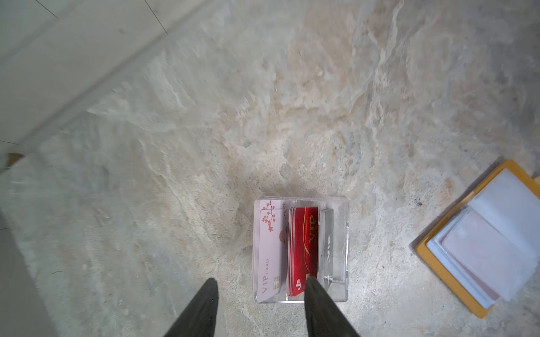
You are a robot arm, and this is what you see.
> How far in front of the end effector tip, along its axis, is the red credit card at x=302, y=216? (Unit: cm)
10.6
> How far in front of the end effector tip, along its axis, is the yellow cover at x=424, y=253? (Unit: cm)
11.0
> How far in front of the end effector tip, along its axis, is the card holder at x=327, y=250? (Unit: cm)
9.5
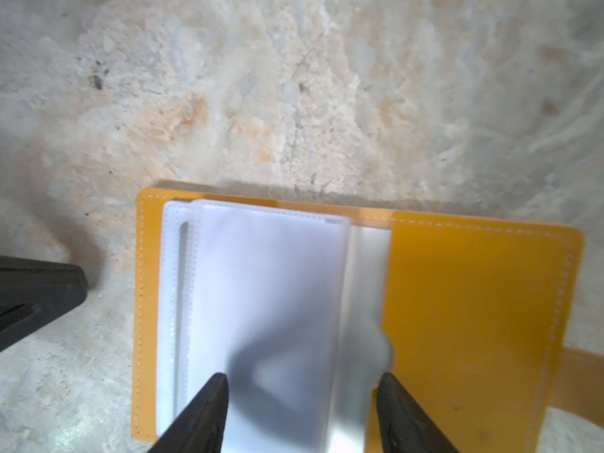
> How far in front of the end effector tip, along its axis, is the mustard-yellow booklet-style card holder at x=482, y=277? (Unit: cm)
1.4
